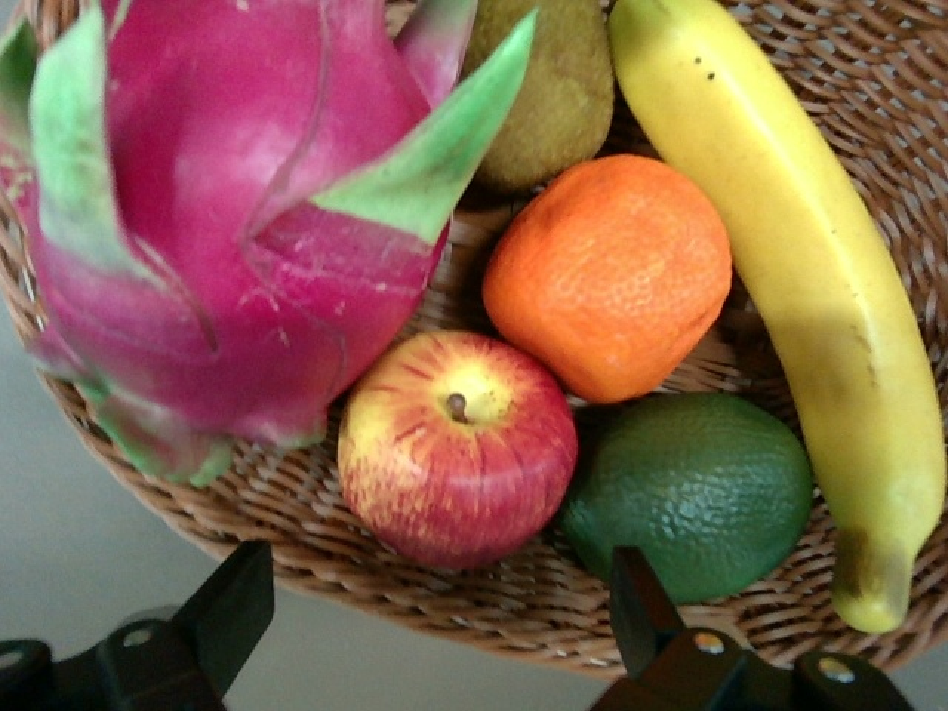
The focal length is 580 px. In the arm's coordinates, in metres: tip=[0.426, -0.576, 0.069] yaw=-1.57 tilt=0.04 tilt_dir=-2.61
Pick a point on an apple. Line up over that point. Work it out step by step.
Apple: at (455, 458)
Going straight down, the gripper lands at: (443, 572)
Offset right in the image ≈ 0.005 m
Offset up in the image ≈ 0.037 m
Image right, in the arm's axes = (cos(yaw), sin(yaw)) = (cos(-1.57), sin(-1.57)) = (0.001, -1.000)
Image up, in the arm's axes = (-sin(yaw), cos(yaw)) = (1.000, 0.001)
Move = offset right · image right + offset up · image up = 0.005 · (0.001, -1.000) + 0.037 · (1.000, 0.001) = (0.037, -0.005) m
Target = tip + move = (0.426, -0.576) + (0.037, -0.005) = (0.463, -0.581) m
Distance to move = √(0.037² + (-0.005)²) = 0.037 m
Lined up before the move (within 0.02 m)? 0.037 ≥ 0.02, so no
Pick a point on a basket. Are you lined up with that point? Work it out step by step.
Basket: at (864, 62)
Going straight down, the gripper lands at: (443, 572)
Offset right in the image ≈ 0.143 m
Offset up in the image ≈ 0.154 m
Image right, in the arm's axes = (cos(yaw), sin(yaw)) = (cos(-1.57), sin(-1.57)) = (0.001, -1.000)
Image up, in the arm's axes = (-sin(yaw), cos(yaw)) = (1.000, 0.001)
Move = offset right · image right + offset up · image up = 0.143 · (0.001, -1.000) + 0.154 · (1.000, 0.001) = (0.154, -0.143) m
Target = tip + move = (0.426, -0.576) + (0.154, -0.143) = (0.580, -0.719) m
Distance to move = √(0.154² + (-0.143)²) = 0.210 m
Lined up (within 0.02 m)? 0.210 ≥ 0.02, so no
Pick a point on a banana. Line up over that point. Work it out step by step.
Banana: at (708, 99)
Going straight down, the gripper lands at: (443, 572)
Offset right in the image ≈ 0.080 m
Offset up in the image ≈ 0.134 m
Image right, in the arm's axes = (cos(yaw), sin(yaw)) = (cos(-1.57), sin(-1.57)) = (0.001, -1.000)
Image up, in the arm's axes = (-sin(yaw), cos(yaw)) = (1.000, 0.001)
Move = offset right · image right + offset up · image up = 0.080 · (0.001, -1.000) + 0.134 · (1.000, 0.001) = (0.134, -0.080) m
Target = tip + move = (0.426, -0.576) + (0.134, -0.080) = (0.560, -0.656) m
Distance to move = √(0.134² + (-0.080)²) = 0.156 m
Lined up before the move (within 0.02 m)? 0.156 ≥ 0.02, so no
